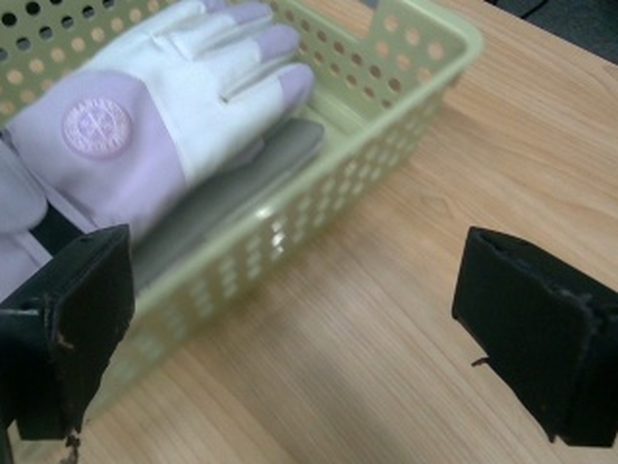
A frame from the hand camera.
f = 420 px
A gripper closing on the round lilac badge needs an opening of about 28mm.
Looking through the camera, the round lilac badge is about 189mm away.
